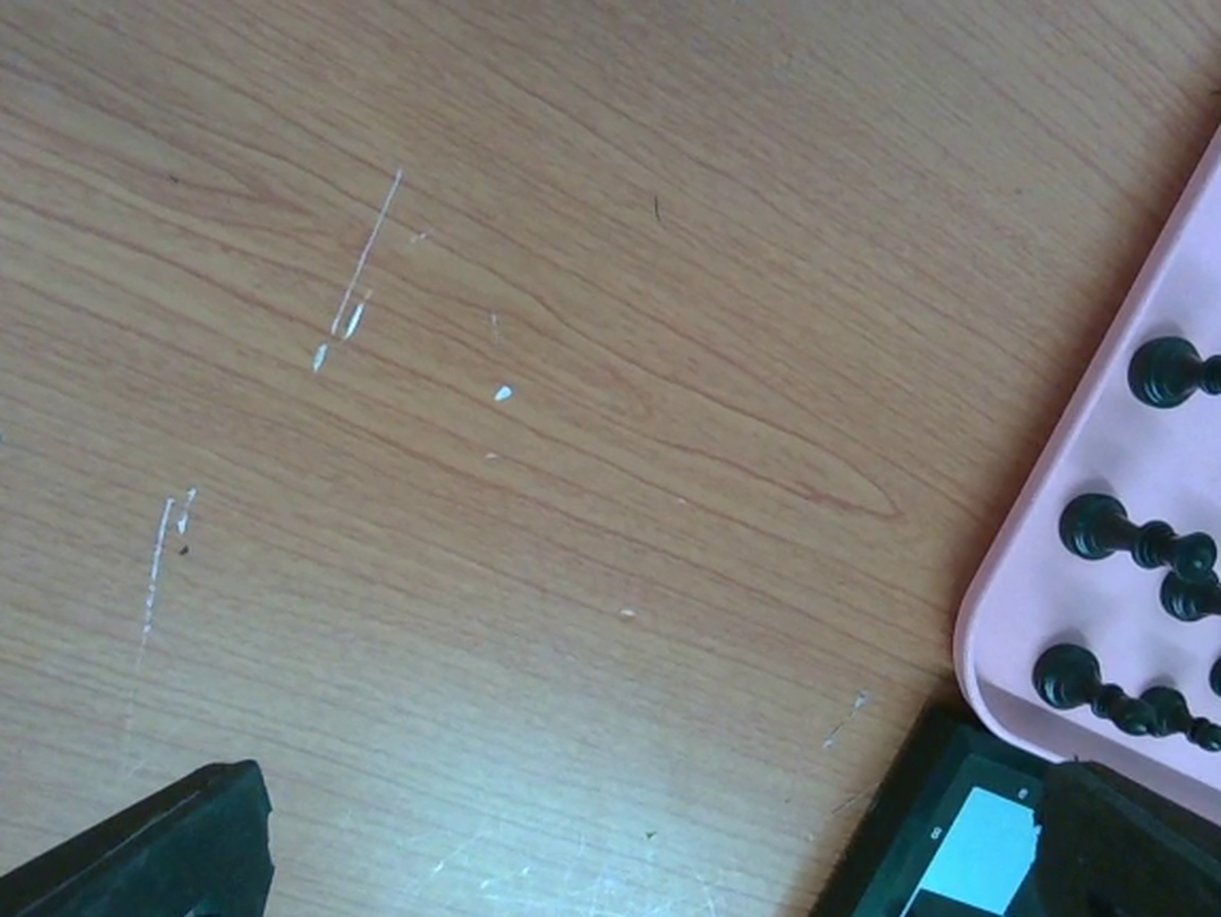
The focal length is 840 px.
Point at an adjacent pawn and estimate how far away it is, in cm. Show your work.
Location: (1096, 530)
Edge pixels: (1060, 519), (1214, 550)
Apparent size = sqrt((1214 - 1060)^2 + (550 - 519)^2) = 157 px
Real size ≈ 3.9 cm
Distance from the camera = focal length * real size / apparent size = 840 * 3.9 / 157 = 20.9 cm
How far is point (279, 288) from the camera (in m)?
0.17
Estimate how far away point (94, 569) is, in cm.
17.6
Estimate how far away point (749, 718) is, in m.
0.22
